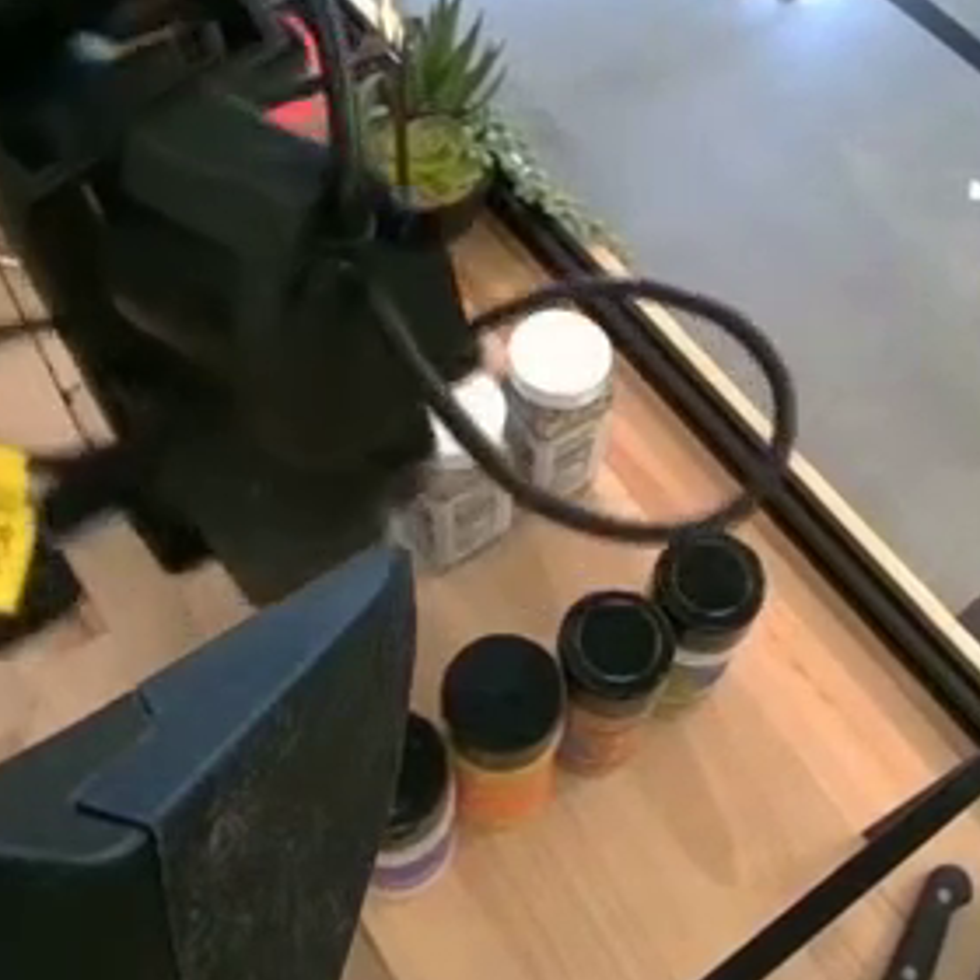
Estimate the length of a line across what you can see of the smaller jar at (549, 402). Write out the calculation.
Physical span ≈ 4.2 cm
Endpoints: (516, 402), (610, 402)
Span in the image = 610 − 516 = 94 px
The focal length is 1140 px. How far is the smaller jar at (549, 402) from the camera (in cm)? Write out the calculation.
Distance = focal length × physical span / span in the image = 1140 × 4.2 / 94 = 50.9 cm
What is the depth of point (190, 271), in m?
0.248
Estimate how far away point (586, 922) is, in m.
0.466
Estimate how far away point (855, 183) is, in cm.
194.6
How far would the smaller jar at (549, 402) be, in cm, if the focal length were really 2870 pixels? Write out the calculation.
Distance = focal length × physical span / span in the image = 2870 × 4.2 / 94 = 128.2 cm
